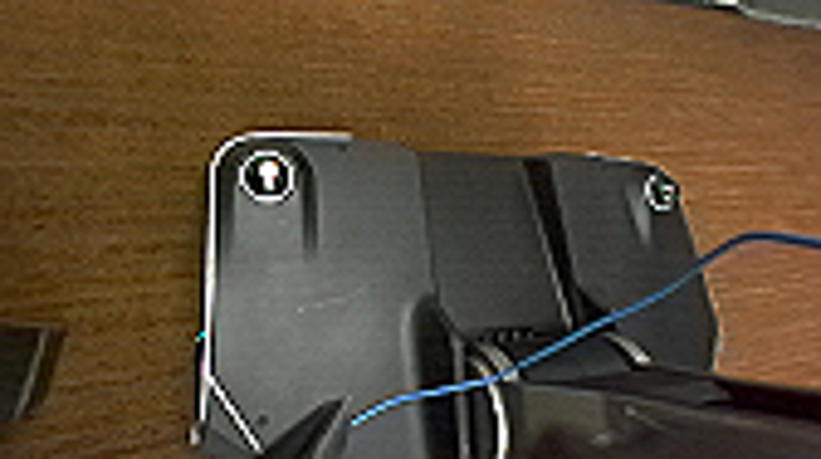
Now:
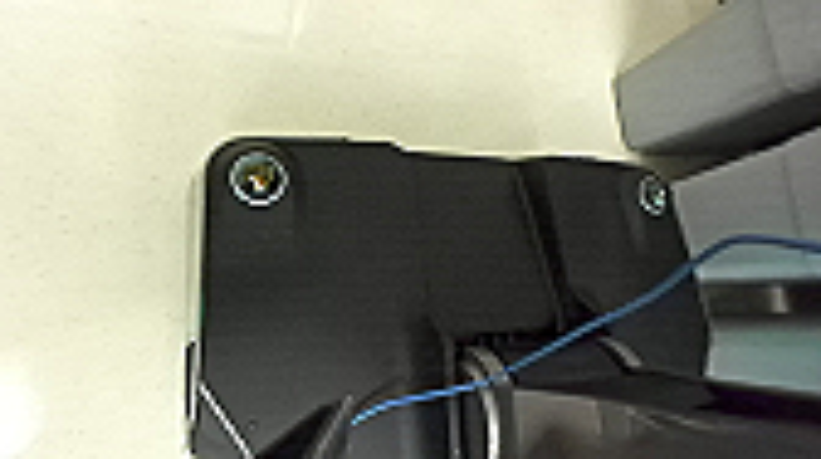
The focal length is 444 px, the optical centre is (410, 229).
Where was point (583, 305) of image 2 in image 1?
[589, 300]
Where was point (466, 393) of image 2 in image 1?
[476, 388]
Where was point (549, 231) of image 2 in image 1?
[555, 228]
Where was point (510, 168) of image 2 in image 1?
[516, 166]
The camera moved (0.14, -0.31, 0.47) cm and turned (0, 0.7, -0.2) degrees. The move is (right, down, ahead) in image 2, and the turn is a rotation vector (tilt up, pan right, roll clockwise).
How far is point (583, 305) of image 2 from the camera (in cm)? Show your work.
Same point in image 1: (589, 300)
Lens distortion: small
Without the rotation = (589, 300) rotated by (0, -0.7, 0.2) degrees = (582, 300)
Shift in y = 300 − 305 = -5 px, too small to triangulate
Estimated depth ≈ 54.2 cm
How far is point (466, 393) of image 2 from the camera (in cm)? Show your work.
Same point in image 1: (476, 388)
Lens distortion: small
Without the rotation = (476, 388) rotated by (0, -0.7, 0.2) degrees = (470, 388)
Shift in y = 388 − 393 = -5 px, too small to triangulate
Estimated depth ≈ 40.0 cm
